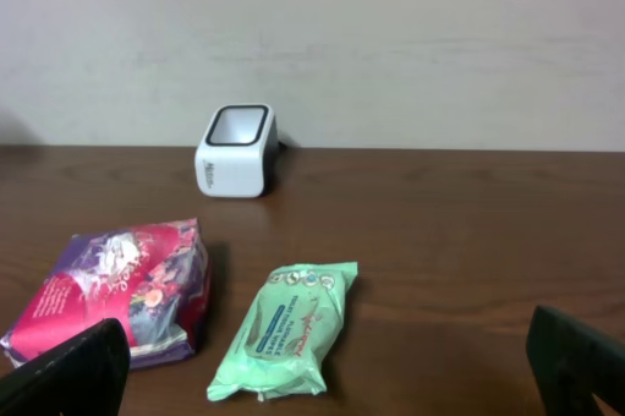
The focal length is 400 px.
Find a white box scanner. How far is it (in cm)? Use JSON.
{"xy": [240, 143], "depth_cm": 48.2}
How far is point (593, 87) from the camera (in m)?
0.51
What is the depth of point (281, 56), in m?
0.56
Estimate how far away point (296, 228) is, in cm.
43.7
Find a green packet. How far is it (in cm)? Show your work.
Pixel: (291, 326)
Edges: (263, 399), (300, 265)
Apparent span = √((300 − 263)² + (399 − 265)²) = 139 px
Real span ≈ 10.6 cm
Depth = focal length × real span / apparent span = 400 × 10.6 / 139 = 30.5 cm
